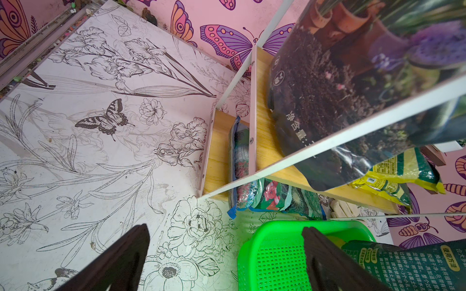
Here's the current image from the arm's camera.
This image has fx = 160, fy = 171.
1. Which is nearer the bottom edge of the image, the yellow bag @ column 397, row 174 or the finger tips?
The finger tips.
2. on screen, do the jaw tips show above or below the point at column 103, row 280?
Above.
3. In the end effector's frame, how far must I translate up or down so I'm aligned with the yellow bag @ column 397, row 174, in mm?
36 down
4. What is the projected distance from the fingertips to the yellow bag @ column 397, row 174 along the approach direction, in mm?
101
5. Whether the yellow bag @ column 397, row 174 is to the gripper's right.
Yes.
